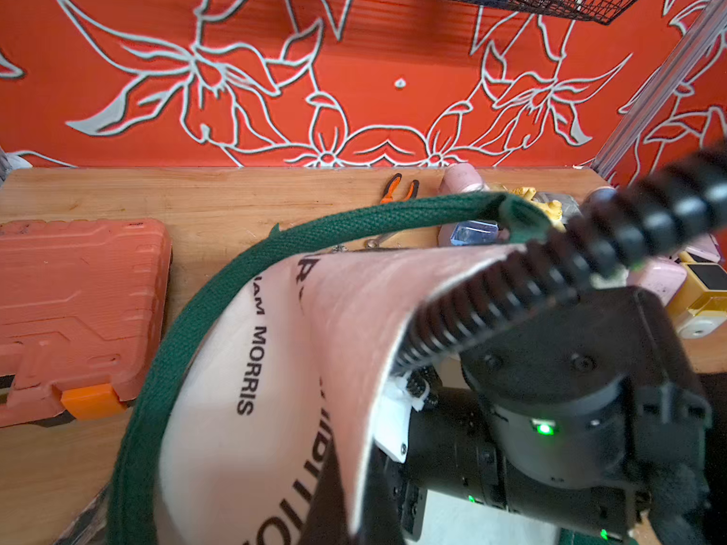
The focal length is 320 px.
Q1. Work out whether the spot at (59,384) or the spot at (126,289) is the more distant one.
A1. The spot at (126,289).

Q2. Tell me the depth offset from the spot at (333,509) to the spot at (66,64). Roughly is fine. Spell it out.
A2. Thirty-three centimetres.

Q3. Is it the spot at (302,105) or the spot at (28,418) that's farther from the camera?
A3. The spot at (302,105).

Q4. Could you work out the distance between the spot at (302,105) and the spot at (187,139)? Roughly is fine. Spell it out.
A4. Twenty centimetres.

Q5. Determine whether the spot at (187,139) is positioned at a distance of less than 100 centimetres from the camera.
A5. Yes.

